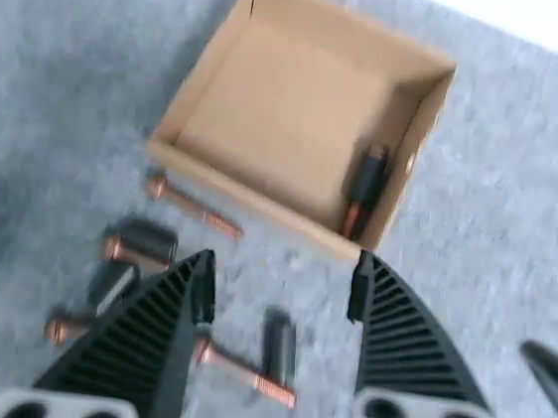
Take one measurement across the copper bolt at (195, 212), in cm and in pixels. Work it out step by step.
Physical size ≈ 6.9 cm
Endpoints: (149, 180), (232, 237)
Size in pixels = √((232 − 149)² + (237 − 180)²) = 101 px
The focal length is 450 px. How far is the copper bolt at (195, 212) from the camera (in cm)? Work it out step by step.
Depth = focal length × physical size ÷ size in pixels = 450 × 6.9 ÷ 101 = 30.7 cm
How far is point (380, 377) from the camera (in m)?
0.084
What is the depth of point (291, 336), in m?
0.284
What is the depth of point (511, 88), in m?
0.348
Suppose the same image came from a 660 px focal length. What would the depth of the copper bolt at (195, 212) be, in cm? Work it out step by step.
Depth = focal length × physical size ÷ size in pixels = 660 × 6.9 ÷ 101 = 45.1 cm
